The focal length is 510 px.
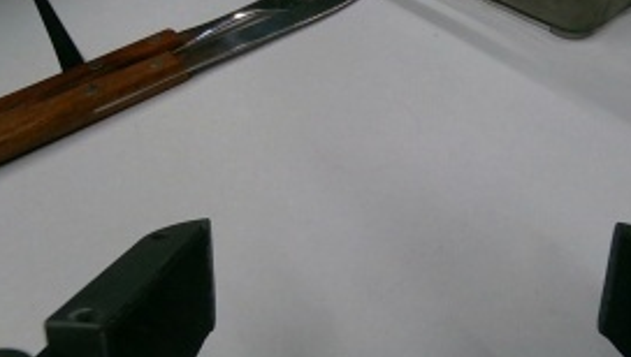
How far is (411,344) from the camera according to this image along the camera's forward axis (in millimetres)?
127

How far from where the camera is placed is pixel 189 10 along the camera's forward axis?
0.876 ft

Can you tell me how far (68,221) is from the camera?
17.8 cm

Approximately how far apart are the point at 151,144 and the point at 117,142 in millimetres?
15

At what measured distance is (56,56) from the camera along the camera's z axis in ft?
0.831

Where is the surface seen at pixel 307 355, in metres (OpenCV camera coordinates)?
(-0.002, 0.047, 0.130)

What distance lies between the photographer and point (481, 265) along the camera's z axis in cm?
14.0

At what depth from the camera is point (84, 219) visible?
17.7 cm

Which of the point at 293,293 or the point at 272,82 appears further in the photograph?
the point at 272,82

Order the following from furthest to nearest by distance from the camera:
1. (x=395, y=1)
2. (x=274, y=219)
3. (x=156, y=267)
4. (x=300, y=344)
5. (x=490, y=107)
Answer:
(x=395, y=1) → (x=490, y=107) → (x=274, y=219) → (x=300, y=344) → (x=156, y=267)

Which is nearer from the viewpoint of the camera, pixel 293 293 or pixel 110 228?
pixel 293 293

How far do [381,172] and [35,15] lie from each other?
224 mm

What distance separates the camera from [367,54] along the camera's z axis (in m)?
0.218

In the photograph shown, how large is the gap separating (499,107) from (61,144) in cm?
17.0

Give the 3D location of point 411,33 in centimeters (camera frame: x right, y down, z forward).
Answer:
(4.3, -6.4, 22.4)

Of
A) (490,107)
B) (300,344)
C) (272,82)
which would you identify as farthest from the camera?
(272,82)

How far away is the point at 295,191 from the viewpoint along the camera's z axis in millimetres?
171

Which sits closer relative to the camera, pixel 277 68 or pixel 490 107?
pixel 490 107

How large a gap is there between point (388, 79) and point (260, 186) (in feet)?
0.232

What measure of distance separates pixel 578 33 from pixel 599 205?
0.295 ft

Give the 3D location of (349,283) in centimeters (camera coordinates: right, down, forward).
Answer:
(1.0, 3.0, 14.3)

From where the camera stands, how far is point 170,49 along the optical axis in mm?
228

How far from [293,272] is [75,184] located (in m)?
0.094
